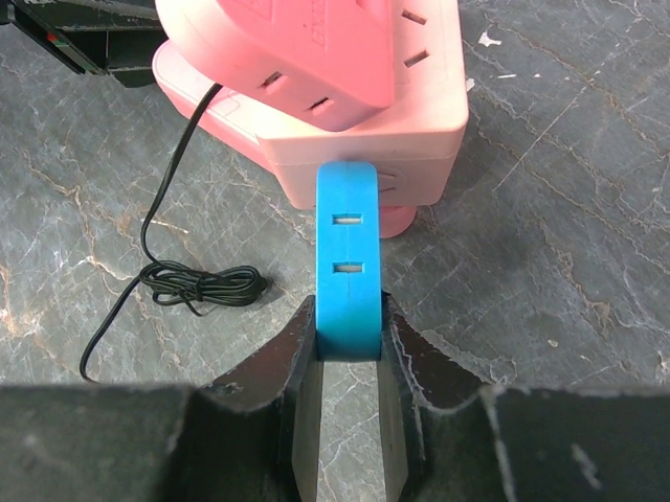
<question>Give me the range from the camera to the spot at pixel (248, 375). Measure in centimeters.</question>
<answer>about 8.2cm</answer>
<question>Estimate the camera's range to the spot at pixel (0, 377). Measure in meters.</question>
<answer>about 0.261m</answer>
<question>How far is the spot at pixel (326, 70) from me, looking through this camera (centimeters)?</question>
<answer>about 9.9cm</answer>
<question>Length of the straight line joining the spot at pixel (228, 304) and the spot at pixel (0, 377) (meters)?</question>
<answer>about 0.153m</answer>
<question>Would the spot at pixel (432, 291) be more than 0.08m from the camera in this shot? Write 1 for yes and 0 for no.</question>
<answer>1</answer>
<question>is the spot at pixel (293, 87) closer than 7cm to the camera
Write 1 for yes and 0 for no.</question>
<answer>0</answer>
